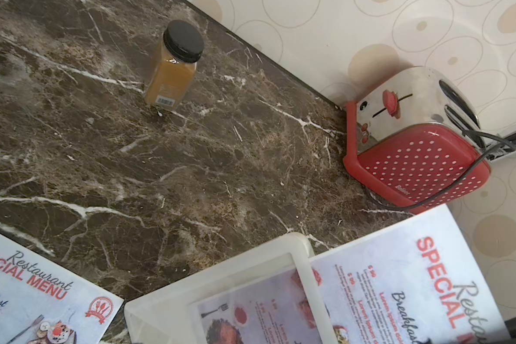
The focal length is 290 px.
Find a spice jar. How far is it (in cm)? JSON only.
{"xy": [179, 50], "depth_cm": 31.6}
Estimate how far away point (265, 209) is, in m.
0.44
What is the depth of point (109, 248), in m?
0.30
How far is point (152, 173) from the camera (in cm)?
35.9
